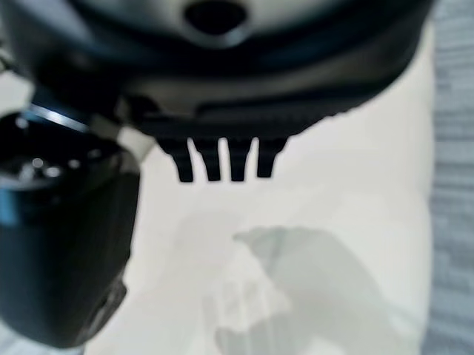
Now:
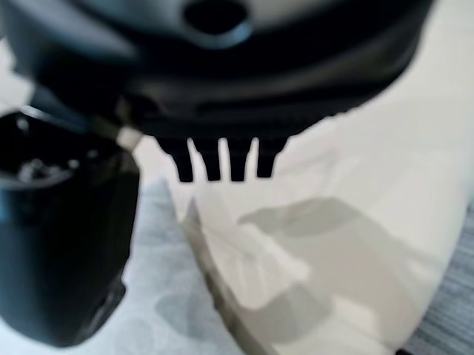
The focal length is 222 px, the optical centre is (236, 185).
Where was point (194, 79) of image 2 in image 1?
on the gripper
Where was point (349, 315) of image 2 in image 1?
out of view
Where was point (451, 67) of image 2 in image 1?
[416, 234]
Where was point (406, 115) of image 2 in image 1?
[387, 293]
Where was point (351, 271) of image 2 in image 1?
out of view
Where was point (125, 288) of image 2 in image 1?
on the gripper
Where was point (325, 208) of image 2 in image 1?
out of view
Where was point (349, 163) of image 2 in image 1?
out of view
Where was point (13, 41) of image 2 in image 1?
on the gripper
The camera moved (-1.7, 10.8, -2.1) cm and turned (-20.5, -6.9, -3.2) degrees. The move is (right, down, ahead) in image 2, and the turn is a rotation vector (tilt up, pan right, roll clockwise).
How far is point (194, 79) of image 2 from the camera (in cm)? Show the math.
In image 1: it moves with the camera, so can't triangulate
Depth ≈ 5.1 cm
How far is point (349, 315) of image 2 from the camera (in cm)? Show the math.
In image 1: out of view, so can't triangulate
Depth ≈ 20.3 cm
